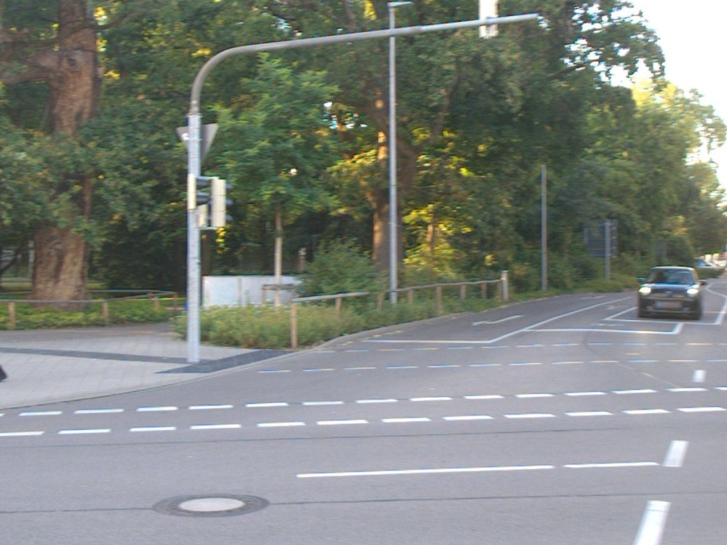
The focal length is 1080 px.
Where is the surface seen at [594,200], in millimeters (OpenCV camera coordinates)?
(12070, -3585, 56198)

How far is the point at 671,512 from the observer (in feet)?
23.5

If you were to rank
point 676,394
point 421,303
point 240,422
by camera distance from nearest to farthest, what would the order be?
1. point 240,422
2. point 676,394
3. point 421,303

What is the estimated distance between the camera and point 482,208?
38.3 metres

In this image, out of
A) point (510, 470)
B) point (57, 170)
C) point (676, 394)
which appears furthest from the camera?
point (57, 170)

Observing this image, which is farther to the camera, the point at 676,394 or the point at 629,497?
the point at 676,394

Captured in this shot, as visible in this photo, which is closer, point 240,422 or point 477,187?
point 240,422

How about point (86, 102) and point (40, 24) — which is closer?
point (86, 102)

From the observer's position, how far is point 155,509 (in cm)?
757

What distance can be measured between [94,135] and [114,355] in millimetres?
11539

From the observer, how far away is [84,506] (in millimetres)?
7692

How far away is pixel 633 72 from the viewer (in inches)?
1362

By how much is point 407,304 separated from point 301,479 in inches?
860

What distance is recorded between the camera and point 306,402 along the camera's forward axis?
45.6 ft

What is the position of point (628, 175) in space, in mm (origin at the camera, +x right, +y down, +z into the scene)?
(15727, -5470, 63737)

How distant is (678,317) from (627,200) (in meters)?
32.9

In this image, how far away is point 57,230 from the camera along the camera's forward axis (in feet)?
91.8

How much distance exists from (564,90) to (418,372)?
1066 inches

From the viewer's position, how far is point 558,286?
52.9 metres

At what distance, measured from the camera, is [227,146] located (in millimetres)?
24688

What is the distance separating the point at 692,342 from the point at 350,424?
12772 millimetres

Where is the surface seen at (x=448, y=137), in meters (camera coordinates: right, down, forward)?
(3.14, -4.72, 39.47)

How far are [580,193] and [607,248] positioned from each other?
18.0 ft
